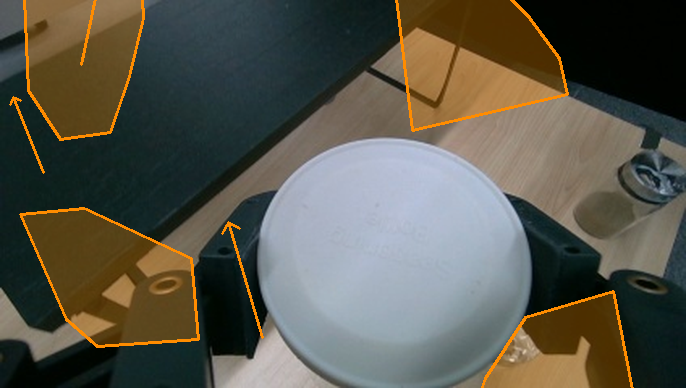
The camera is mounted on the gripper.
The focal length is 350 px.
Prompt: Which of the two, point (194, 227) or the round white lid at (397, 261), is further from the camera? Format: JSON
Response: {"result": "point (194, 227)"}

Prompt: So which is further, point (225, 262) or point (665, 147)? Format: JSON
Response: {"result": "point (665, 147)"}

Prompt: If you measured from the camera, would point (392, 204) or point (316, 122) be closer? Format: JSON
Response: {"result": "point (392, 204)"}

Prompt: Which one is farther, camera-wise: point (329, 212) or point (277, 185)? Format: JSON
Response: {"result": "point (277, 185)"}

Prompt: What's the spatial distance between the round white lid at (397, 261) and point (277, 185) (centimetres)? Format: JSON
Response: {"result_cm": 50.8}

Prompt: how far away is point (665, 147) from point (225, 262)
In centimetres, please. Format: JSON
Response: {"result_cm": 83.9}

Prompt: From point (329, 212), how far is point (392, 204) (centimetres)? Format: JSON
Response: {"result_cm": 1.7}

